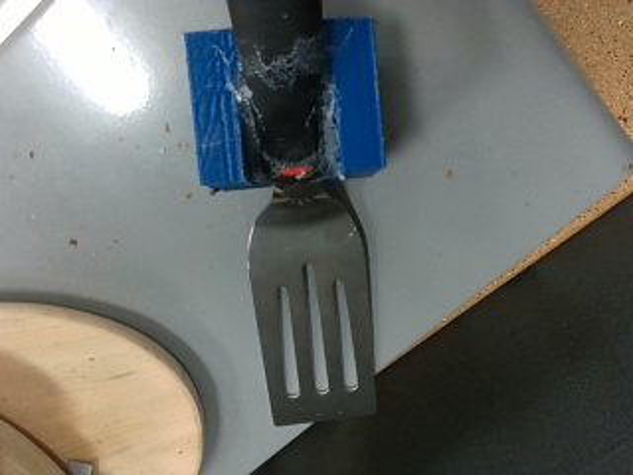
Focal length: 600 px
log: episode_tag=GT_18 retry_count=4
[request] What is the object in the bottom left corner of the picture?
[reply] A round, light wooden board or disc
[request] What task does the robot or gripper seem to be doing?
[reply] Handling a kitchen utensil
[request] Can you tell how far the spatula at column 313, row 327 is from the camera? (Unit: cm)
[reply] 23.0 cm
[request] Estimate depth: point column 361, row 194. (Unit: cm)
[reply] 21.5 cm
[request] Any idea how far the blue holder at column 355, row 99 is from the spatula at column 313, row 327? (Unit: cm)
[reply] 10.1 cm
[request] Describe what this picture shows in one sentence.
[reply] A slotted metal spatula with a dark handle is set in a blue block above a grey surface scattered with crumbs, with a round wooden object at the lower left.
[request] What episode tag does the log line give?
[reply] GT_18
